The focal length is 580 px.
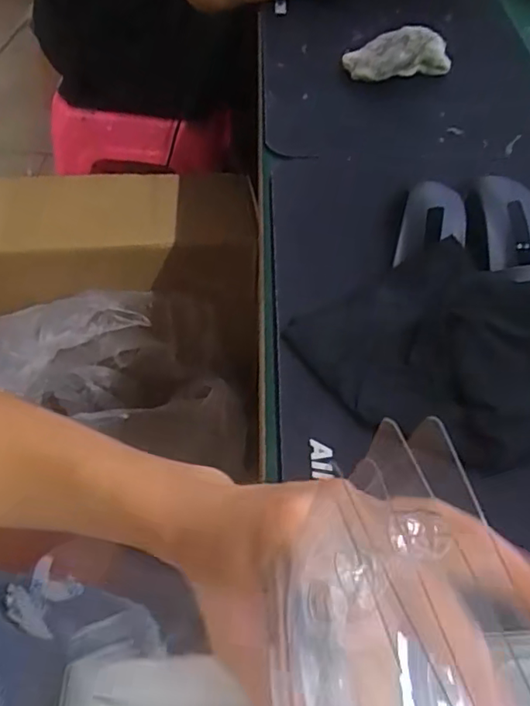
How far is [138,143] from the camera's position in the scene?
3.309 ft

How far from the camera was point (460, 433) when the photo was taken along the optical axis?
36.5 centimetres

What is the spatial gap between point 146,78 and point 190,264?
376mm

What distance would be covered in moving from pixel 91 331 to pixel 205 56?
1.454 ft

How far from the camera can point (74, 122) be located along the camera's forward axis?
1.010 meters

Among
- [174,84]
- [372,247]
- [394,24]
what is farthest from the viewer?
[174,84]

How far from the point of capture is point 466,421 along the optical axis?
36.3 centimetres

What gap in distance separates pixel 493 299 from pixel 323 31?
422 mm

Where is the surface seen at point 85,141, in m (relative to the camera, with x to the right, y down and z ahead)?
(-0.316, -0.373, 1.016)

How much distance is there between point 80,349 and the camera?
32.45 inches

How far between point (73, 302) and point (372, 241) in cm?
45.6

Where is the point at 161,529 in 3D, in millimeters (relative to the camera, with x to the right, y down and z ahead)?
(-46, 78, 257)

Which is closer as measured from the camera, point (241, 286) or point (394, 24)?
point (394, 24)

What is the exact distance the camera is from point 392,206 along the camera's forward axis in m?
0.490

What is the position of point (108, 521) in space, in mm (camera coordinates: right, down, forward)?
(-72, 78, 268)

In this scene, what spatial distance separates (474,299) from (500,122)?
24.8cm

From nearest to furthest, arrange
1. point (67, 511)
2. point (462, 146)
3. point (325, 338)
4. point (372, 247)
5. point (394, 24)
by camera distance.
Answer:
1. point (67, 511)
2. point (325, 338)
3. point (372, 247)
4. point (462, 146)
5. point (394, 24)

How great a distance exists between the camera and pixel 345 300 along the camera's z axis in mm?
437

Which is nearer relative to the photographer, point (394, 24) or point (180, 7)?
point (394, 24)

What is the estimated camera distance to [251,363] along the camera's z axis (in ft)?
3.028

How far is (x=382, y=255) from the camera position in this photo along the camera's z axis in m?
0.455

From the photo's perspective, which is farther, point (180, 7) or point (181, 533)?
point (180, 7)

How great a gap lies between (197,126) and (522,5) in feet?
1.734
